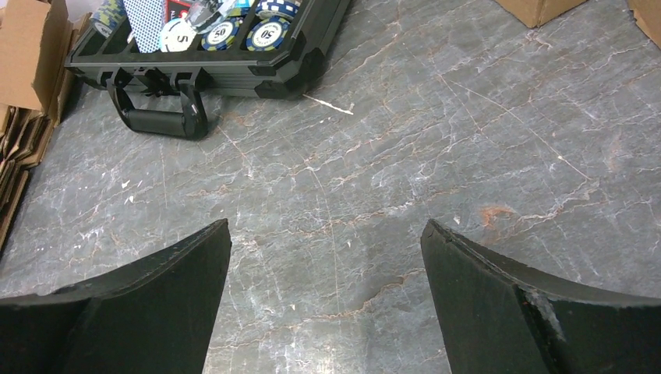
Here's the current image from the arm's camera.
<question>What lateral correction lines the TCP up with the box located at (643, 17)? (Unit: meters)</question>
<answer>0.206 to the right</answer>
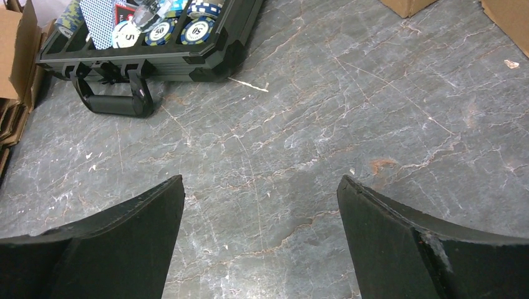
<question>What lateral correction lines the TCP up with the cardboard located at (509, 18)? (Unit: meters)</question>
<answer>0.193 to the right</answer>
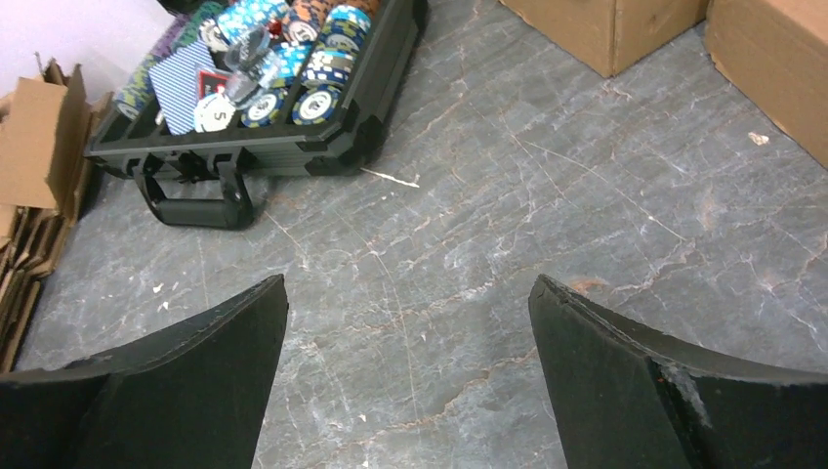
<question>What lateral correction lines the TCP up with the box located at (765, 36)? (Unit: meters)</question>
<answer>0.182 to the right</answer>
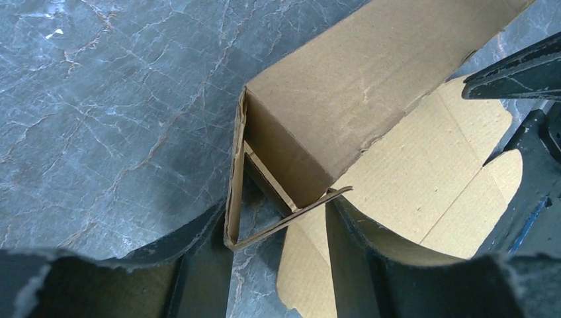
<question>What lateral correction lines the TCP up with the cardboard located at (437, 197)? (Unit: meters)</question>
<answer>0.130 to the right</answer>
